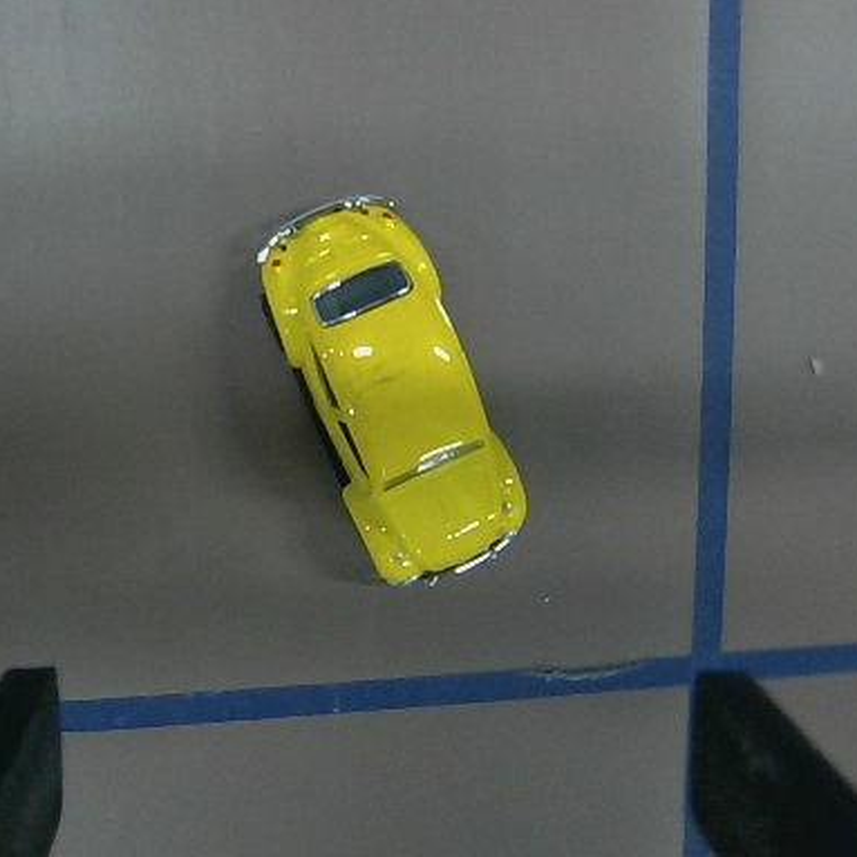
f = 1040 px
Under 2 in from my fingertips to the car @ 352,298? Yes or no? No.
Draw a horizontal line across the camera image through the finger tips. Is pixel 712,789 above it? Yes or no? No.
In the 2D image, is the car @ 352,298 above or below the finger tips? Above.
